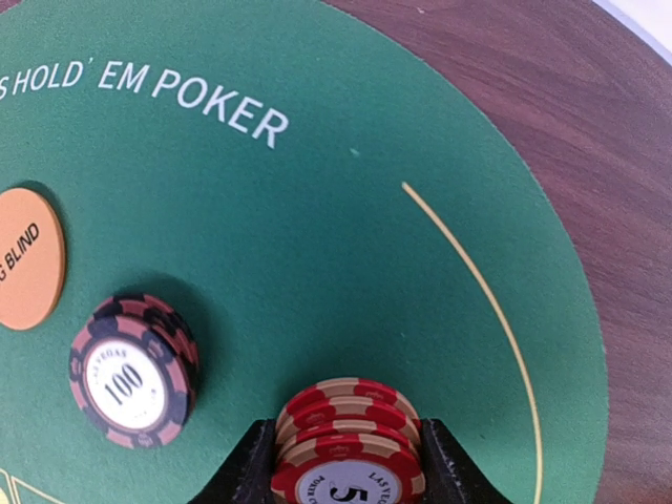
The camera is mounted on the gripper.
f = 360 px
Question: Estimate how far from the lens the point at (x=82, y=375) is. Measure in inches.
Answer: 3.1 inches

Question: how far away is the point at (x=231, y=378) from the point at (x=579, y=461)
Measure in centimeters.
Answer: 14.3 centimeters

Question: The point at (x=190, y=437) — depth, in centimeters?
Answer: 9.5 centimeters

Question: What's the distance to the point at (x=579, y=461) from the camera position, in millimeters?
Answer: 108 millimeters

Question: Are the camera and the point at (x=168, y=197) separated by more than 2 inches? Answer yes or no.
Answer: yes

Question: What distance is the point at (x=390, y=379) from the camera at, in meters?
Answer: 0.101 meters

